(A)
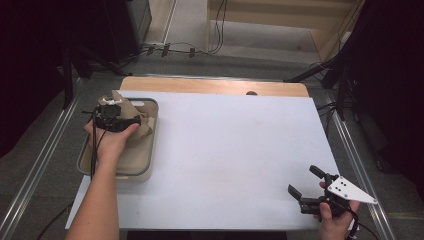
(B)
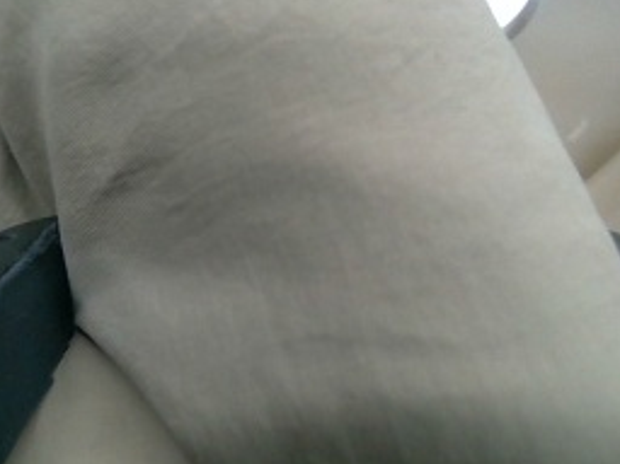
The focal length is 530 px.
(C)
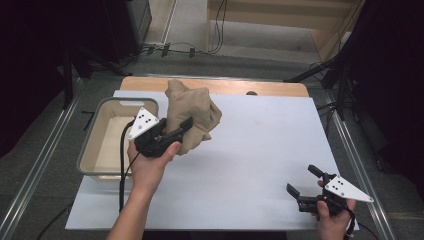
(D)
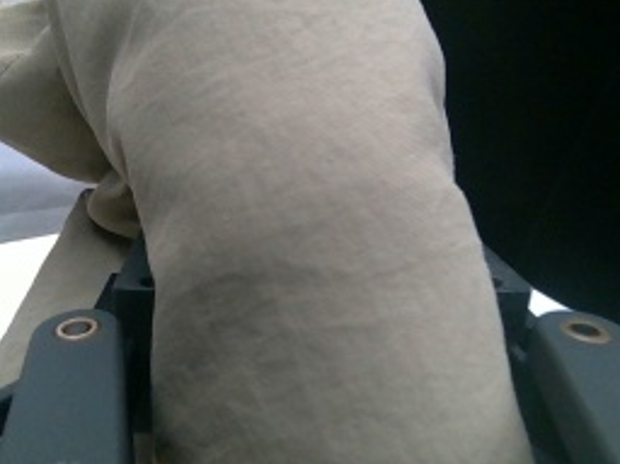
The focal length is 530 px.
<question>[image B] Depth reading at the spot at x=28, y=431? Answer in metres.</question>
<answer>0.074 meters</answer>
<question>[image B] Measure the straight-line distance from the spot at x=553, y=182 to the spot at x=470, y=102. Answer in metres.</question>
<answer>0.013 meters</answer>
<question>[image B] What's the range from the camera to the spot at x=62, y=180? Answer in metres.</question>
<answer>0.074 meters</answer>
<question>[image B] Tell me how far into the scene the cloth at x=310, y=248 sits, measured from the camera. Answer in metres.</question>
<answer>0.062 meters</answer>
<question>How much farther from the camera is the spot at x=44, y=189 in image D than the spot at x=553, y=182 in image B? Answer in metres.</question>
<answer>1.792 meters</answer>
